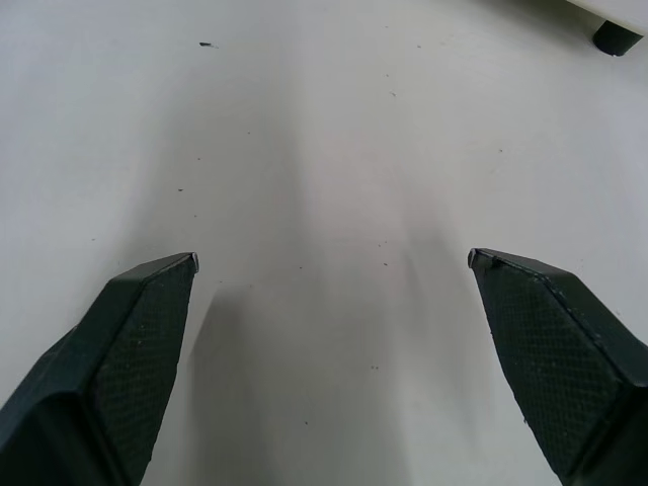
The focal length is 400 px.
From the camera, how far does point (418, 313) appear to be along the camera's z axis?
4.52 inches

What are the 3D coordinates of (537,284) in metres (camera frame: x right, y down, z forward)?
(0.041, 0.008, 0.074)

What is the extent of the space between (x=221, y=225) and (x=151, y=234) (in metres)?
0.020

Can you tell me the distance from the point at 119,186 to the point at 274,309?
0.203 ft

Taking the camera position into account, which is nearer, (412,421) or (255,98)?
(412,421)

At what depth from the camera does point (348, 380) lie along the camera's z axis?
0.105 m

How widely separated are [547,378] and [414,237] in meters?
0.063

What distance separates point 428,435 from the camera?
101 mm

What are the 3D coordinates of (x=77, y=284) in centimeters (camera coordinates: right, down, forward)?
(-6.5, 1.1, 10.6)

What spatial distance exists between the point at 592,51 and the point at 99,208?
221mm

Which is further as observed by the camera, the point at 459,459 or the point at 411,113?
the point at 411,113

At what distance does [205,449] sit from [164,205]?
69 mm

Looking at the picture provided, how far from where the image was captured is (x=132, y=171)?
12.6cm

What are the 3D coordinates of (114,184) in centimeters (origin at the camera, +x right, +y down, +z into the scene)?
(-6.3, -1.8, 12.3)

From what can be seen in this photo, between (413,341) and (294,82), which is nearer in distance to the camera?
(413,341)

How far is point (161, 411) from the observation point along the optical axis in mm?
75

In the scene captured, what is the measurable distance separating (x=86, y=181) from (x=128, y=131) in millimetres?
23

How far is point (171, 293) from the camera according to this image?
0.276ft

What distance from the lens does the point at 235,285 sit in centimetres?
11.2

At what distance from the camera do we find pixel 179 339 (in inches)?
3.42

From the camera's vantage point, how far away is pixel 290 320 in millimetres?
110
